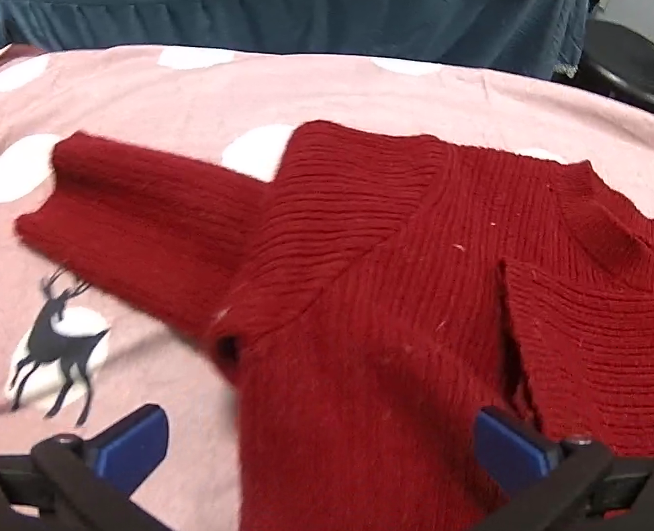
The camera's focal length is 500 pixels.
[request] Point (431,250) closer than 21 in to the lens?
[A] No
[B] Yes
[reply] B
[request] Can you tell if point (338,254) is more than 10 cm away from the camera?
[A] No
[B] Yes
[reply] B
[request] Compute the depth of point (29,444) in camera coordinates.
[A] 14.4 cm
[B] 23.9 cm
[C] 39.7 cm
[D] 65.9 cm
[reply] B
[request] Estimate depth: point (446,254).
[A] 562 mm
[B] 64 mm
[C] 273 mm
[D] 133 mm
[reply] C
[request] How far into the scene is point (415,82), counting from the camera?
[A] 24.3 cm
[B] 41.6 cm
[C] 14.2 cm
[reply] B
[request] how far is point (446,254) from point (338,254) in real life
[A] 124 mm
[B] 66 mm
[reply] B
